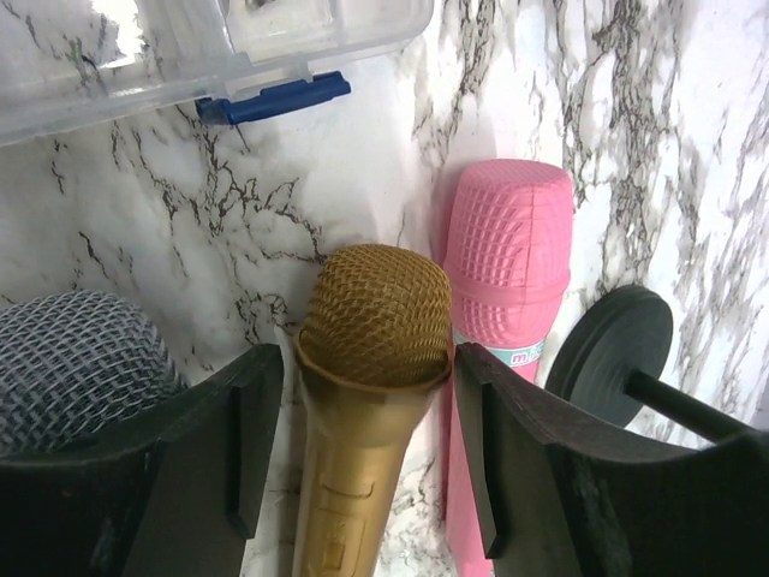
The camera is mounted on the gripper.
Q: If a box is put right beside the pink microphone at column 508, row 249 on its right-hand side in the picture, is it horizontally closer to the gold microphone at column 373, row 341 than the pink microphone at column 508, row 249 is?
A: no
Q: If the gold microphone at column 373, row 341 were in the middle of the frame, which direction, left or right, would the camera turn to put the pink microphone at column 508, row 249 there instead?
A: right
Q: If you pan a magnifier downward starting at the photo's top edge, which of the pink microphone at column 508, row 249 or the gold microphone at column 373, row 341 does it pass over first?
A: the pink microphone
